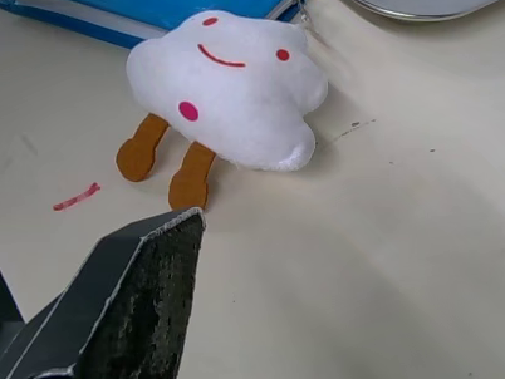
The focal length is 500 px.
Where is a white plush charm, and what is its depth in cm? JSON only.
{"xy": [231, 79], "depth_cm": 19.3}
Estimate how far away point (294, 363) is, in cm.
16.7
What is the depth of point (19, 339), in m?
0.059
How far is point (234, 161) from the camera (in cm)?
20.5
